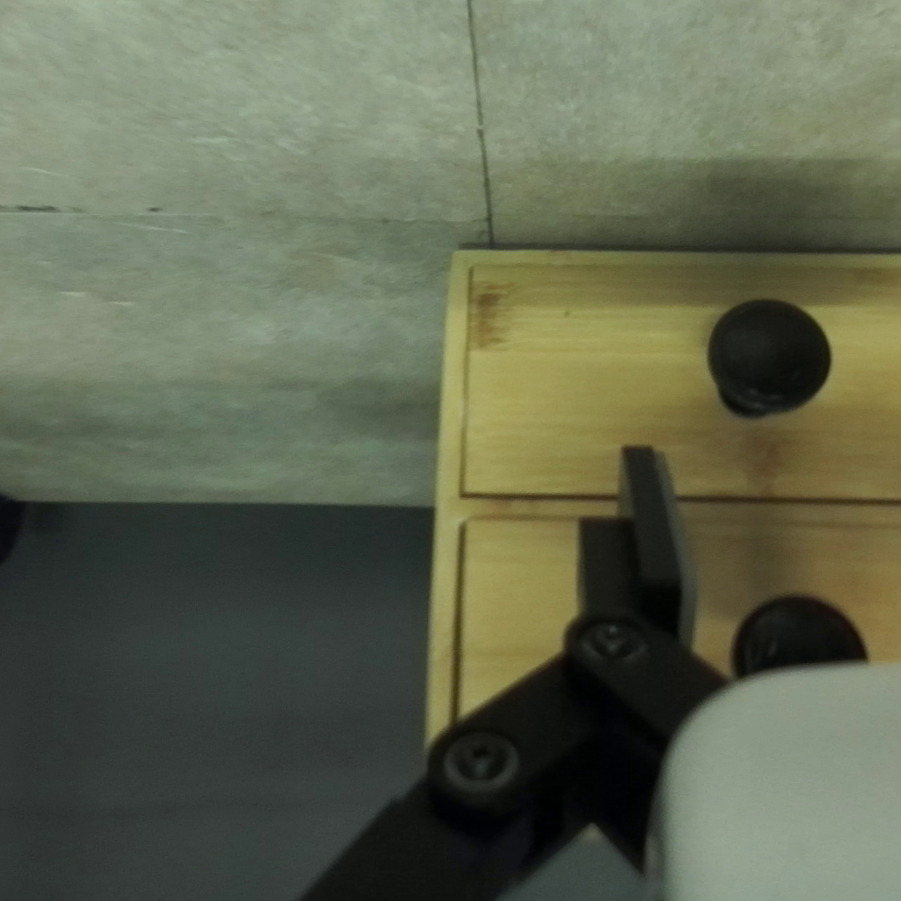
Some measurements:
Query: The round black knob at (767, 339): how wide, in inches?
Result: 1.2 in, roughly.
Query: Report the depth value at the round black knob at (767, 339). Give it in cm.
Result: Maybe 22.3 cm.
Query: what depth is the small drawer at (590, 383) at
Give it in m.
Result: I'd say 0.240 m.
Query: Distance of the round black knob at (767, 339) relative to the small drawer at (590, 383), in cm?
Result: 4.8 cm or so.
